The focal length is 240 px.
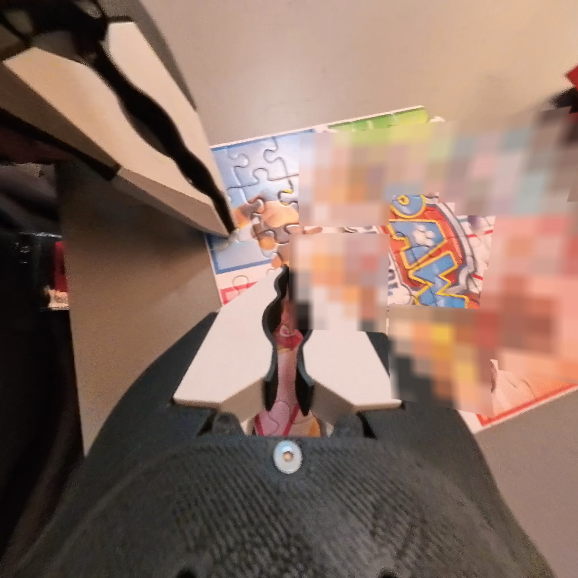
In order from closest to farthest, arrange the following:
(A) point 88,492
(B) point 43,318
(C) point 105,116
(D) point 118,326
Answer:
(A) point 88,492 → (C) point 105,116 → (D) point 118,326 → (B) point 43,318

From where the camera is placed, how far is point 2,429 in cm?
14.8

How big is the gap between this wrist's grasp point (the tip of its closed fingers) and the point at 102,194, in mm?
134

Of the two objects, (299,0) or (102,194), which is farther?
(299,0)

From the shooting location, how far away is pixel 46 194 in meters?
0.23

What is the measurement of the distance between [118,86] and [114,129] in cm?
2.6

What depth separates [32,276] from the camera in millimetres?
194

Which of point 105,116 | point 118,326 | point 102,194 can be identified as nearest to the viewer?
point 105,116

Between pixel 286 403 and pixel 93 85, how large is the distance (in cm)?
17.2

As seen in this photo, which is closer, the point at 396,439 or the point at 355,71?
the point at 396,439

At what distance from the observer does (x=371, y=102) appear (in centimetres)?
20.0

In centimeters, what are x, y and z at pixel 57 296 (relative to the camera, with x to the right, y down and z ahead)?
(-19.6, 0.6, 20.5)

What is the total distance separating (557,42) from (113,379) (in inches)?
18.60

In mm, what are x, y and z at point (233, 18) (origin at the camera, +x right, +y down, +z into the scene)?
(-48, -236, 212)

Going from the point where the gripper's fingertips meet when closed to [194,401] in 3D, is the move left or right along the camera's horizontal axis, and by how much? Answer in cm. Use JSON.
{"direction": "left", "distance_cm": 2.5}

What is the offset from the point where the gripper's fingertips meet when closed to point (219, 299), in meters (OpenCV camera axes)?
(-0.043, 0.021, -0.002)

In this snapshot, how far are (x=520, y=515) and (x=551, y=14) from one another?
1.447 ft

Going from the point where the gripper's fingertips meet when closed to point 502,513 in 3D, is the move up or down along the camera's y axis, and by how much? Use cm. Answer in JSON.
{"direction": "down", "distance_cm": 5.7}

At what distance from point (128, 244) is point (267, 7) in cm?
24.9

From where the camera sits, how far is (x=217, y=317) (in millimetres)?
93

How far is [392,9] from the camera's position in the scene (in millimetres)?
230

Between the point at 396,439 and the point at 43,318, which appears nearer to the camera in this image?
the point at 396,439

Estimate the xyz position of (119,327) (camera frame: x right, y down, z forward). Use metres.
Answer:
(-0.099, 0.023, 0.142)

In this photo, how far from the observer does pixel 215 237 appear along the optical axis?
0.527 ft

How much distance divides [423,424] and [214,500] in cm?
4.9

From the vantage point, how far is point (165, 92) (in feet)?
0.39

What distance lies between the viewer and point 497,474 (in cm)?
13.7
